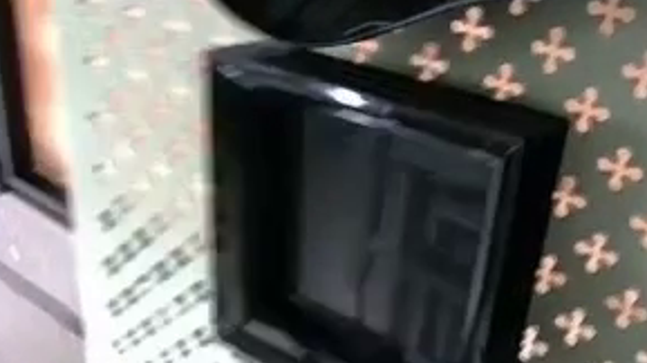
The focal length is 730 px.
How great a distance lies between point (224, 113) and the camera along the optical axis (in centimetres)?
13.7

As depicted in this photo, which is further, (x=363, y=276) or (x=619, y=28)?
(x=363, y=276)

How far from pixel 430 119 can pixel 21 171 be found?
0.500 meters

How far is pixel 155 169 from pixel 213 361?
2.30 inches

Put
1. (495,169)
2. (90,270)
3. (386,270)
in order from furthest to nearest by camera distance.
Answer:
(90,270) > (386,270) > (495,169)

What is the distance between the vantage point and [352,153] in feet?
0.432

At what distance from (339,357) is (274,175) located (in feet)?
0.126

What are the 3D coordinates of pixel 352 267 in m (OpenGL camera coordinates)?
(0.006, -0.017, -0.139)

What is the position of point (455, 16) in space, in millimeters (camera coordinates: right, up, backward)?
(24, 29, -131)

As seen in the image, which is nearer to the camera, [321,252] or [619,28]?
[619,28]

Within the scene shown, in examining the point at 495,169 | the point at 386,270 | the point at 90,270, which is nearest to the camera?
the point at 495,169

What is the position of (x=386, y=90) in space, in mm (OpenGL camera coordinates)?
(11, 15, -127)

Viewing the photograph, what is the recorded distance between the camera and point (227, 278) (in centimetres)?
14.9

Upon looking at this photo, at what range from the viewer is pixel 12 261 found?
104.87 inches

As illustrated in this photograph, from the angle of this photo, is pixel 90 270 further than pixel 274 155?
Yes

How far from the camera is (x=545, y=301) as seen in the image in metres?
0.134

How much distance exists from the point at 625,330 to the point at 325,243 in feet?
0.191

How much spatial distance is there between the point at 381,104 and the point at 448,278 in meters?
0.032

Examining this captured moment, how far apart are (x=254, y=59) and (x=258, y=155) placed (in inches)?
0.72

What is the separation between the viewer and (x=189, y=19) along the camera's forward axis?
186 mm

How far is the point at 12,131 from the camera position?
1.804ft

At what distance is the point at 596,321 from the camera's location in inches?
5.02

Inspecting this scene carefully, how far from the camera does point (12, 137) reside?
55.1 cm
